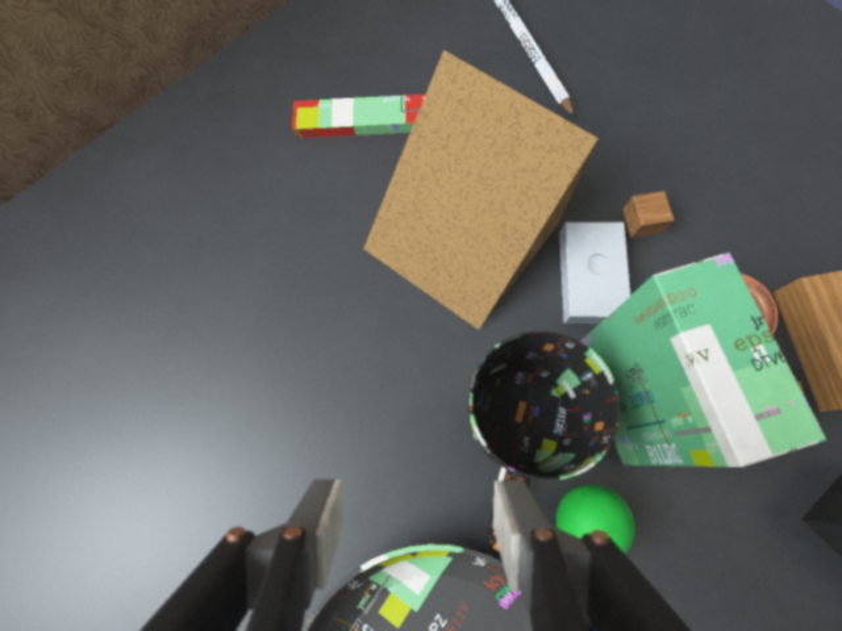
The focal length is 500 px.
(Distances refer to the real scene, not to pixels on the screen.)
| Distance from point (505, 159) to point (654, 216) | 11.9 cm |
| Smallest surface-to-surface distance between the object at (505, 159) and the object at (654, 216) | 4.8 cm |
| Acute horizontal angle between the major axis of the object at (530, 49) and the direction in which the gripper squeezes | 66° |
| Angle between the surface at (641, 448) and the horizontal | 90° |
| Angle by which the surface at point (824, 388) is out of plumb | 0° |
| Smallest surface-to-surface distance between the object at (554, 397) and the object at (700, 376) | 1.7 cm |
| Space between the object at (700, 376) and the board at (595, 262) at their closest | 0.5 cm |
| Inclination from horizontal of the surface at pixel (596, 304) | 0° |
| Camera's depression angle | 74° |
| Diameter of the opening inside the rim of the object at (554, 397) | 7.0 cm |
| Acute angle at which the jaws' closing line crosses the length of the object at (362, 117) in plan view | 2° |
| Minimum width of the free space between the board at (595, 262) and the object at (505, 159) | 0.5 cm |
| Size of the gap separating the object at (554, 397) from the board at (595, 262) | 4.0 cm |
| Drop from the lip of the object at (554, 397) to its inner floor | 8.4 cm |
